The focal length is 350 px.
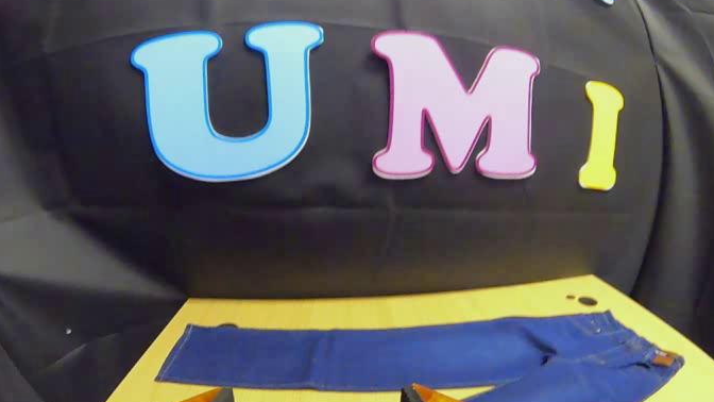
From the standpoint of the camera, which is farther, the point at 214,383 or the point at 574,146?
the point at 574,146

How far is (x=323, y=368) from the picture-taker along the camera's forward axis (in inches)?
18.82

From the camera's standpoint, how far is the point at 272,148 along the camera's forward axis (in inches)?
20.90

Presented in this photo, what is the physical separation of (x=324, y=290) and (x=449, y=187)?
0.35 meters

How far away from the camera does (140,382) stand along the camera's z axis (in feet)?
1.25

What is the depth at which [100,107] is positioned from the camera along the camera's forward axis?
0.45 metres

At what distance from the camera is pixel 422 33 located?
0.51 metres

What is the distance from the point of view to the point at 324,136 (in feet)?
1.80

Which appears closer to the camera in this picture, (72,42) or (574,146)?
(72,42)

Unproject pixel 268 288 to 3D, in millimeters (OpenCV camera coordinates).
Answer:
(-181, 203, 657)

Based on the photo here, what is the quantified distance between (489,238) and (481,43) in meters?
0.45

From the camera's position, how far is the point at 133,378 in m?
0.39

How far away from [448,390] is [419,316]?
253mm

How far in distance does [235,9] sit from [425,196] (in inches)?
19.63

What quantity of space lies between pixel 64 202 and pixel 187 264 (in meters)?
0.30

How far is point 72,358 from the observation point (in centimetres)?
45.1

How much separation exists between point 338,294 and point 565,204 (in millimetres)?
581

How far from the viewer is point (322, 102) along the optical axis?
52.8 cm

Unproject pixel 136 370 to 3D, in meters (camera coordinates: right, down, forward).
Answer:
(-0.361, 0.313, 0.408)

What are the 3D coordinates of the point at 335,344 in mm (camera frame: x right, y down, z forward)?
(-34, 287, 553)

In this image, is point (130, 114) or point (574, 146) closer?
point (130, 114)
